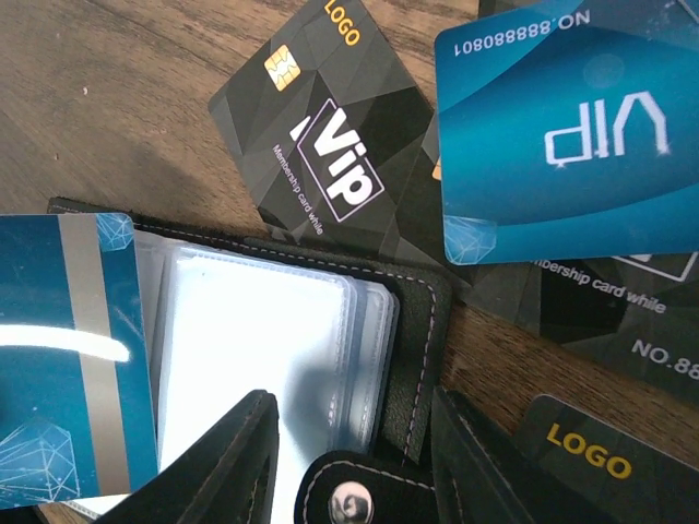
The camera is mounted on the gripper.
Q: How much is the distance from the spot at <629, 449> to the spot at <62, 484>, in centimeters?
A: 14.5 cm
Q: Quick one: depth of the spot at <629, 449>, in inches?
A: 3.2 in
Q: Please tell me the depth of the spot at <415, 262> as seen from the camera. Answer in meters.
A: 0.100 m
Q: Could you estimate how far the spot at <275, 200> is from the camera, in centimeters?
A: 11.9 cm
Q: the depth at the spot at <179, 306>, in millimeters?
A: 118 mm
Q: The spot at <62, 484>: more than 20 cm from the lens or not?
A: no
